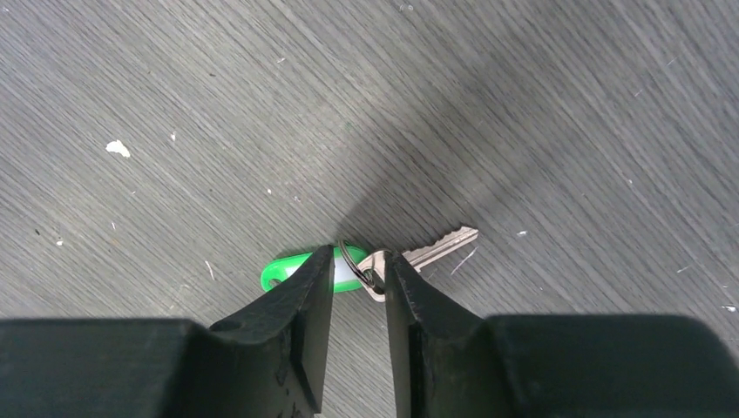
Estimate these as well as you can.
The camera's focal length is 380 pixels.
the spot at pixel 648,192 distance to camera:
14 cm
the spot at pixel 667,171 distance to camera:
13 cm
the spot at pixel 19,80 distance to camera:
15 cm
